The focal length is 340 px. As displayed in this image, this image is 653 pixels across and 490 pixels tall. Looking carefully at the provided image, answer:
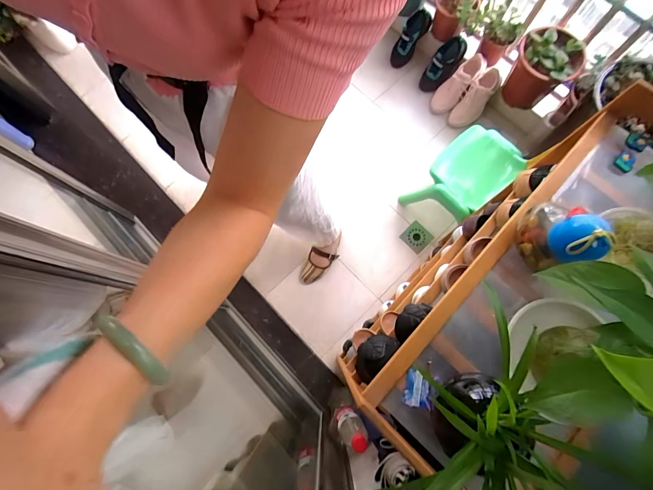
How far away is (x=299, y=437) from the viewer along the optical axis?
1055 millimetres

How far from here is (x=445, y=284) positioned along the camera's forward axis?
0.615 meters

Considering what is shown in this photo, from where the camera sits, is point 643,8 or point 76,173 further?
point 76,173

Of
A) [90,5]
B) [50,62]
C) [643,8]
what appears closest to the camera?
[90,5]

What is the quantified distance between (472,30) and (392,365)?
1330 mm

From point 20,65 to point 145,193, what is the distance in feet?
2.738

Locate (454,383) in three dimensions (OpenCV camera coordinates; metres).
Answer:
(0.152, 0.163, 0.397)

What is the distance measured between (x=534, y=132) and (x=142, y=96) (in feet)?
4.563

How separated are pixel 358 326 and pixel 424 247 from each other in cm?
38.8

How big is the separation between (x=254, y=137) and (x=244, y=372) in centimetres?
106.3

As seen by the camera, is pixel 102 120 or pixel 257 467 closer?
pixel 257 467

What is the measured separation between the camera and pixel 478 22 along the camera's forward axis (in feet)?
4.005

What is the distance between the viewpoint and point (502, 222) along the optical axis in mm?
647

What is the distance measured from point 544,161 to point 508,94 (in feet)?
2.442

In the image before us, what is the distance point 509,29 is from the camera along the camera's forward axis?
45.26 inches

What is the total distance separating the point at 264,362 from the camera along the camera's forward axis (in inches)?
46.19

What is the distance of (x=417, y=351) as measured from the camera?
43.0 centimetres

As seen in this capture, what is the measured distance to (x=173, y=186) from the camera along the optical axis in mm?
1313

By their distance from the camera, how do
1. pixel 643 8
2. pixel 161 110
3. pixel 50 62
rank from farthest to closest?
pixel 50 62 → pixel 643 8 → pixel 161 110

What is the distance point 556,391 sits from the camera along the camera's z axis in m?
0.265

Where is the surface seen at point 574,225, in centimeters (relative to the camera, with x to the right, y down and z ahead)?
(29.3, -2.3, 39.5)

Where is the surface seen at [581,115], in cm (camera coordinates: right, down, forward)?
(72.2, -36.6, 94.7)

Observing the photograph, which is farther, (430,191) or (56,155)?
(56,155)
